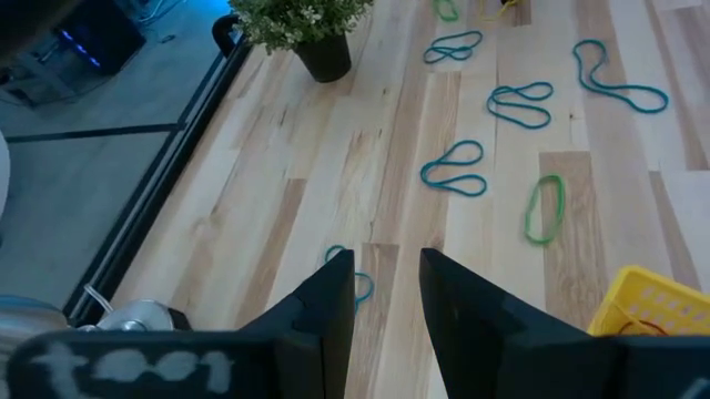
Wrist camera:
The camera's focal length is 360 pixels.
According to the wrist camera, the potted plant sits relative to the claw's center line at 107 mm up.
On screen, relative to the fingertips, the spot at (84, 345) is lower.
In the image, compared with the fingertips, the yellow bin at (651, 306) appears lower.
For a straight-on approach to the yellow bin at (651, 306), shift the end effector 193 mm right and 96 mm down.
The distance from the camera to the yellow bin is 246 mm.
